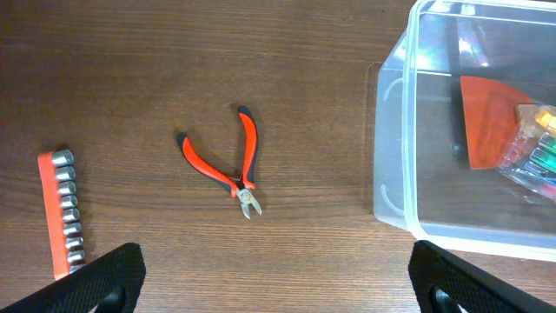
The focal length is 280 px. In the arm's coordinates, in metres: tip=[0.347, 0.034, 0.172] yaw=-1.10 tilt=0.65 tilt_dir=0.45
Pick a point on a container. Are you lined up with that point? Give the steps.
Container: at (464, 209)
Going straight down, the gripper lands at: (275, 227)
Gap right in the picture ≈ 0.190 m
Gap up in the picture ≈ 0.019 m
Picture right, in the arm's axes = (cos(yaw), sin(yaw)) = (cos(-1.10), sin(-1.10)) = (0.454, -0.891)
Picture up, in the arm's axes = (-sin(yaw), cos(yaw)) = (0.891, 0.454)
Move = gap right × picture right + gap up × picture up = 0.190 × (0.454, -0.891) + 0.019 × (0.891, 0.454) = (0.103, -0.161) m
Goal = tip + move = (0.347, 0.034) + (0.103, -0.161) = (0.450, -0.127) m
Length of the move = √(0.103² + (-0.161)²) = 0.191 m
Lined up (within 0.02 m)? 0.191 ≥ 0.02, so no
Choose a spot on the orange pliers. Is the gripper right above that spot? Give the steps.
Orange pliers: at (238, 187)
Going straight down, the gripper lands at: (275, 227)
Gap right in the picture ≈ -0.036 m
Gap up in the picture ≈ 0.039 m
Picture right, in the arm's axes = (cos(yaw), sin(yaw)) = (cos(-1.10), sin(-1.10)) = (0.454, -0.891)
Picture up, in the arm's axes = (-sin(yaw), cos(yaw)) = (0.891, 0.454)
Move = gap right × picture right + gap up × picture up = -0.036 × (0.454, -0.891) + 0.039 × (0.891, 0.454) = (0.018, 0.050) m
Goal = tip + move = (0.347, 0.034) + (0.018, 0.050) = (0.365, 0.084) m
Length of the move = √(0.018² + 0.050²) = 0.053 m
Lined up (within 0.02 m)? 0.053 ≥ 0.02, so no
